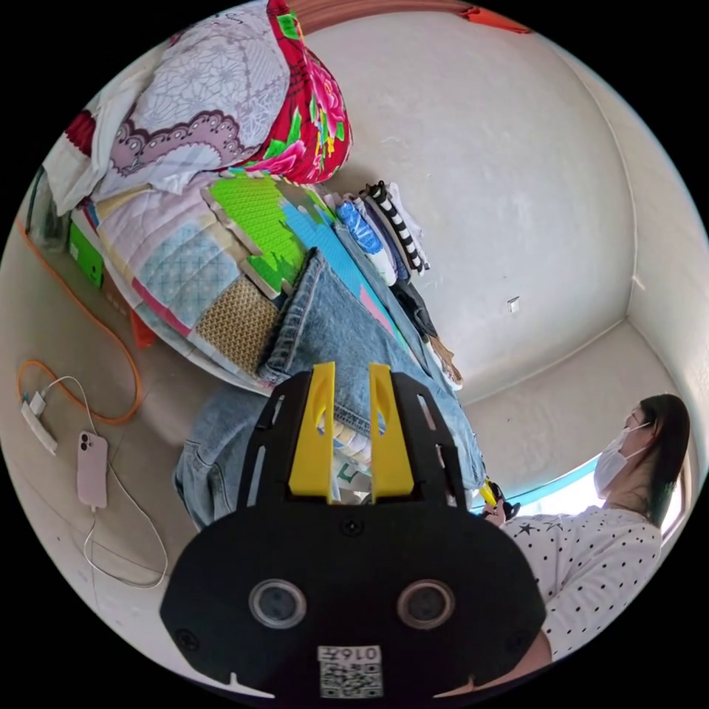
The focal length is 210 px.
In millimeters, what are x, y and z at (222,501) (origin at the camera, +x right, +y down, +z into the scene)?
(-175, 180, 195)

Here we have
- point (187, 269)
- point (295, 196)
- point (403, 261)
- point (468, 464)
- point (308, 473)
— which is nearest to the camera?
point (308, 473)

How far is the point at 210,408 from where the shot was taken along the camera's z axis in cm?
21.9

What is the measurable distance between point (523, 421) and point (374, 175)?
2523 millimetres

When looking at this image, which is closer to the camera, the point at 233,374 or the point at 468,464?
the point at 233,374

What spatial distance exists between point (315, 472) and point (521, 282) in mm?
1807

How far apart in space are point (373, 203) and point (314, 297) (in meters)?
0.692

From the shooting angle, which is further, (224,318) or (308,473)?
(224,318)

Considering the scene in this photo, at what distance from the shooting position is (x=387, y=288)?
2.745 feet

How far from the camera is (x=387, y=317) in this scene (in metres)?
0.612

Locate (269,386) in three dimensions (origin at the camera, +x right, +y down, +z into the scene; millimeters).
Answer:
(-104, 30, 227)

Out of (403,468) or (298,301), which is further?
(298,301)

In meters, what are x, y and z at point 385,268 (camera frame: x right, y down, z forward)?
(0.119, -0.412, 0.868)

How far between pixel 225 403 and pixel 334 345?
0.520 ft

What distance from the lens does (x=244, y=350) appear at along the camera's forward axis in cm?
20.0

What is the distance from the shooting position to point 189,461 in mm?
211

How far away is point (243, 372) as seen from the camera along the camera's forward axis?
20.8cm

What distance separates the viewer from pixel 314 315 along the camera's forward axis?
250mm

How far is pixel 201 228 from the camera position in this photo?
152mm

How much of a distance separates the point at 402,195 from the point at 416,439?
1289 millimetres

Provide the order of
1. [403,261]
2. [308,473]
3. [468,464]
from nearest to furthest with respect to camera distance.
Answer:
[308,473] < [468,464] < [403,261]

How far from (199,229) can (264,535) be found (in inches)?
10.05

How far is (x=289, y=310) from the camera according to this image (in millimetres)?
223
